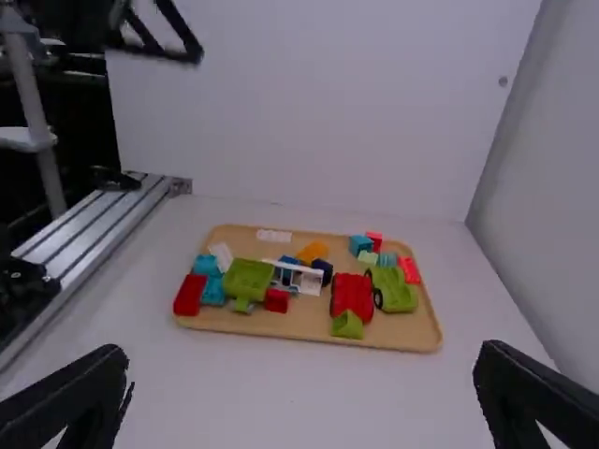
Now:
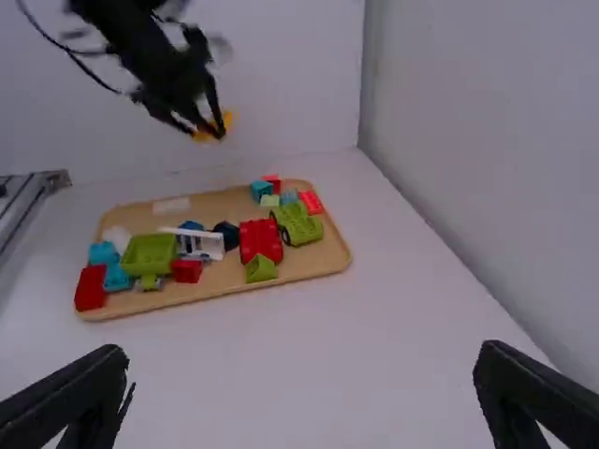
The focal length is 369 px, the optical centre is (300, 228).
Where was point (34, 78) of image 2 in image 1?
[193, 99]
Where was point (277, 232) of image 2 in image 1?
[370, 292]
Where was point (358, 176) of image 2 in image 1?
[461, 255]
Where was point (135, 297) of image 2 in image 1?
[226, 316]
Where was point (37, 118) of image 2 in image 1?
[184, 131]
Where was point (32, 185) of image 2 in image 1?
[161, 186]
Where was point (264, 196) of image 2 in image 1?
[362, 252]
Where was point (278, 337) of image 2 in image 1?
[353, 402]
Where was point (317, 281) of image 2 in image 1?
[402, 355]
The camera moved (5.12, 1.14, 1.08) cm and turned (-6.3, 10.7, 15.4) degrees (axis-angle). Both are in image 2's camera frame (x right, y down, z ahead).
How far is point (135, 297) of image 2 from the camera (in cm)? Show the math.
In image 1: (226, 316)
Lens distortion: small
With the camera's turn undone = (226, 316) rotated by (6.3, -10.7, -15.4) degrees = (176, 304)
Parallax in x = 176 − 135 = 41 px
Pixels from centre = 176 − 300 = -124 px
Depth = (focal length × move right − pixels from centre × move ahead) / parallax = (369 × 5.12 − (-124) × 1.08) / 41 = (1889.28 − (-133.92)) / 41 = 2023.2 / 41 = 49.3 cm
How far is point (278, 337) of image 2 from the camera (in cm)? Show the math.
In image 1: (353, 402)
Lens distortion: small
With the camera's turn undone = (353, 402) rotated by (6.3, -10.7, -15.4) degrees = (320, 342)
Parallax in x = 320 − 278 = 42 px
Pixels from centre = 320 − 300 = 20 px
Depth = (focal length × move right − pixels from centre × move ahead) / parallax = (369 × 5.12 − 20 × 1.08) / 42 = (1889.28 − 21.6) / 42 = 1867.68 / 42 = 44.5 cm
